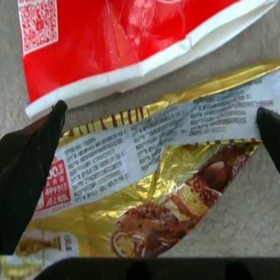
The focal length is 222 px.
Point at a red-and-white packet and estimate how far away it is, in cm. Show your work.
Pixel: (131, 22)
Edge pixels: (21, 37), (262, 16)
Span in the image = √((262 − 21)² + (37 − 16)²) = 242 px
Physical span ≈ 16.6 cm
Depth = focal length × physical span / span in the image = 222 × 16.6 / 242 = 15.2 cm
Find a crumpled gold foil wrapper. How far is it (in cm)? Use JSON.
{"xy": [144, 167], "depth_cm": 14.2}
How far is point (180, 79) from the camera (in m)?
0.160
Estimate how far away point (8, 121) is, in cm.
16.9
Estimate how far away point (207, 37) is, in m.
0.145
